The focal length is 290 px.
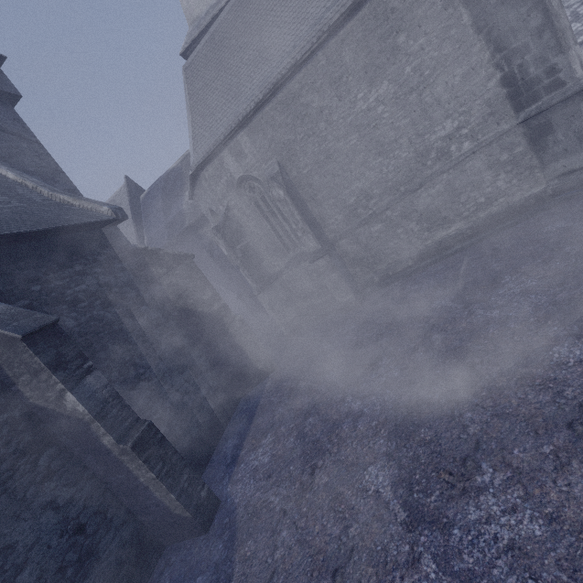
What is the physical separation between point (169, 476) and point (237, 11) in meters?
15.5

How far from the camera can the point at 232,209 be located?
1201 centimetres

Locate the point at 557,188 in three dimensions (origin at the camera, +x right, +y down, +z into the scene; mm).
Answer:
(7409, -2878, 8156)

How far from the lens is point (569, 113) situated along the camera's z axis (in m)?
7.16

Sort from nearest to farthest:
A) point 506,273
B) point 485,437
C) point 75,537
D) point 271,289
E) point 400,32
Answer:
point 485,437
point 75,537
point 506,273
point 400,32
point 271,289

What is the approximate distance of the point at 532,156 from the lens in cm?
825

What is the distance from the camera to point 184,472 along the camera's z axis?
224 inches

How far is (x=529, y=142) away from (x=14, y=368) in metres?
12.9

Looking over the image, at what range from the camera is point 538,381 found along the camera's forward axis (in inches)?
163

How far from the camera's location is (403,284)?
32.6 ft

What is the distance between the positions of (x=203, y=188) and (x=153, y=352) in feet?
24.0

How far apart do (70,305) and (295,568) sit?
22.3ft

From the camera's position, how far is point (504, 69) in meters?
7.68

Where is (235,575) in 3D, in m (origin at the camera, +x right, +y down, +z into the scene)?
(-0.84, 4.27, 4.41)

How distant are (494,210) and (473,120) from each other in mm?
2728

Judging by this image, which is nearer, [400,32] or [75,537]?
[75,537]

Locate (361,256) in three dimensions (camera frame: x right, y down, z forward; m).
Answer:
(2.60, -1.30, 10.96)

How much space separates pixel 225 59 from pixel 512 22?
373 inches

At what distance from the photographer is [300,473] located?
17.6 feet

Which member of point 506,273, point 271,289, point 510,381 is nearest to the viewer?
point 510,381

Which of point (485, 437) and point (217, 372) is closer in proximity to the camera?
point (485, 437)

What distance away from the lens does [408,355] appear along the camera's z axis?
6421mm

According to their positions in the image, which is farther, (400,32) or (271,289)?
(271,289)
